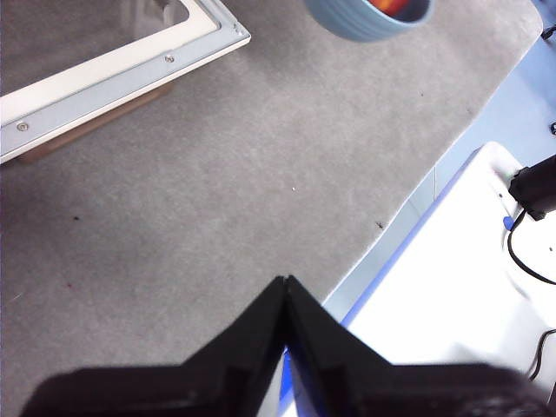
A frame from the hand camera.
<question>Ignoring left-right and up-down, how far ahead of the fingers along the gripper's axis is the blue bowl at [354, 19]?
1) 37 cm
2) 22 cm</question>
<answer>2) 22 cm</answer>
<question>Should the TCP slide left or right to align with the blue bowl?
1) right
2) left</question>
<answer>1) right</answer>
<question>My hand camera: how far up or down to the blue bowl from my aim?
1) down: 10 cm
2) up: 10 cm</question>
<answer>2) up: 10 cm</answer>
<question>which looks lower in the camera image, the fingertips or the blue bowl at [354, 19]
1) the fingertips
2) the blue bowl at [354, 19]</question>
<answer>1) the fingertips</answer>
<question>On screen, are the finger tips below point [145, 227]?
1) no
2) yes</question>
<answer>2) yes</answer>
